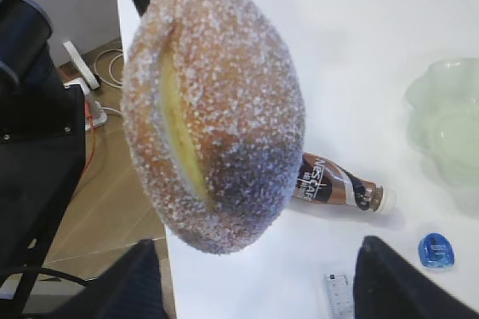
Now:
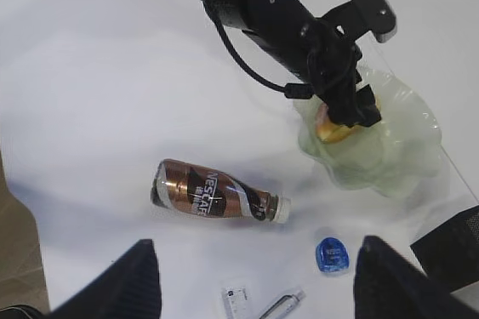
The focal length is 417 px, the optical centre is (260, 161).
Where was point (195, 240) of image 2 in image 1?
[299, 223]
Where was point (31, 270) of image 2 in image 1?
[135, 241]
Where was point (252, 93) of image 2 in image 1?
[359, 85]
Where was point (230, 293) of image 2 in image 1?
[332, 276]
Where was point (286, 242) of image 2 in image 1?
[389, 234]
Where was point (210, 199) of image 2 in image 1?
[317, 185]
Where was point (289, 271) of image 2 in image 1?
hidden
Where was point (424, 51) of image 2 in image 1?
out of view
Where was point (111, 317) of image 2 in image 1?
on the gripper
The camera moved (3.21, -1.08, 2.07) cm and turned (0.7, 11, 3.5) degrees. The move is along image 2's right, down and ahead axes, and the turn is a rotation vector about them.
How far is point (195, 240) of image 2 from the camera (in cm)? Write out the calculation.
In image 1: (299, 223)
Lens distortion: small
Corrected for the turn = (299, 223) rotated by (-0.7, -11, -3.5) degrees = (223, 228)
Shift in x = 223 − 195 = 28 px
Pixels from centre = 223 − 260 = -37 px
Depth = (focal length × move right − pixels from centre × move ahead) ÷ shift = (417 × 3.21 − (-37) × 2.07) ÷ 28 = (1338.57 − (-76.59)) ÷ 28 = 1415.16 ÷ 28 = 50.5 cm
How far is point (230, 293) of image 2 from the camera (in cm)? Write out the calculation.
In image 1: (332, 276)
Lens distortion: small
Corrected for the turn = (332, 276) rotated by (-0.7, -11, -3.5) degrees = (258, 277)
Shift in x = 258 − 230 = 28 px
Pixels from centre = 258 − 260 = -2 px
Depth = (focal length × move right − pixels from centre × move ahead) ÷ shift = (417 × 3.21 − (-2) × 2.07) ÷ 28 = (1338.57 − (-4.14)) ÷ 28 = 1342.71 ÷ 28 = 48.0 cm
